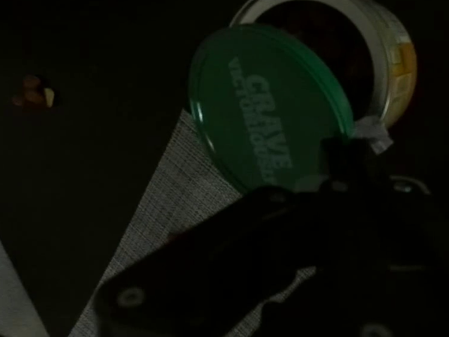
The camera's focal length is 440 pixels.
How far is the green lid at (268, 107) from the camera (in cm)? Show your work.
Physical span: about 6.9 cm
Edges: (228, 28), (305, 180)
Span in pixels = sqrt((305 - 228)^2 + (180 - 28)^2) = 170 px
Distance from the camera = focal length * physical span / span in pixels = 440 * 6.9 / 170 = 17.9 cm
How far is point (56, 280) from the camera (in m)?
0.426
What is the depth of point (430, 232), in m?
0.100
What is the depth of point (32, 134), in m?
0.408
